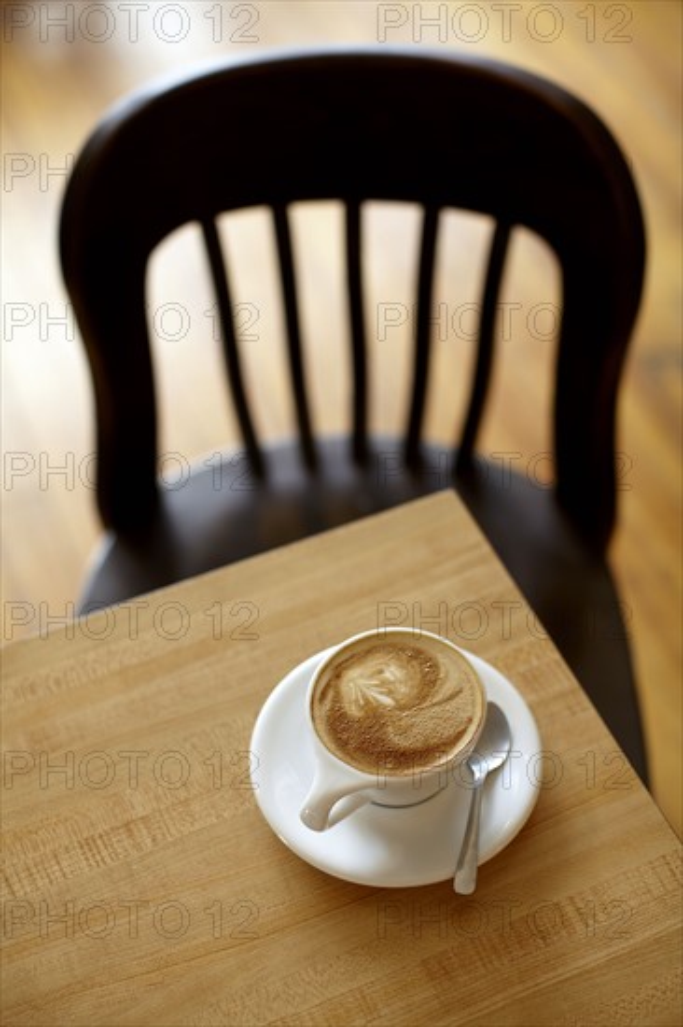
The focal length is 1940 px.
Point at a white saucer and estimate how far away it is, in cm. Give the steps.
Location: (381, 826)
Endpoints: (254, 785), (534, 803)
Span in pixels = sqrt((534 - 254)**2 + (803 - 785)**2) = 281 px
Actual span ~ 15.9 cm
Distance from the camera = focal length * actual span / span in pixels = 1940 * 15.9 / 281 = 109.8 cm
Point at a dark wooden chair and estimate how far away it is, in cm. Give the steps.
Location: (357, 165)
Endpoints: (144, 92), (642, 775)
Span in pixels = sqrt((642 - 144)**2 + (775 - 92)**2) = 845 px
Actual span ~ 59.4 cm
Distance from the camera = focal length * actual span / span in pixels = 1940 * 59.4 / 845 = 136.4 cm
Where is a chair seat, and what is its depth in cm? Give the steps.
Location: (381, 484)
Endpoints: (163, 495), (616, 596)
Span in pixels = sqrt((616 - 163)**2 + (596 - 495)**2) = 464 px
Actual span ~ 35.1 cm
Distance from the camera = focal length * actual span / span in pixels = 1940 * 35.1 / 464 = 146.8 cm
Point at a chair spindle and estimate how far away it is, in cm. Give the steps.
Location: (293, 333)
Endpoints: (278, 204), (312, 469)
Span in pixels = sqrt((312 - 278)**2 + (469 - 204)**2) = 267 px
Actual span ~ 19.4 cm
Distance from the camera = focal length * actual span / span in pixels = 1940 * 19.4 / 267 = 141.0 cm
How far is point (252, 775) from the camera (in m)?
1.120
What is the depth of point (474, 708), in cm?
108.3
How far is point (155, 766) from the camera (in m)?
1.142
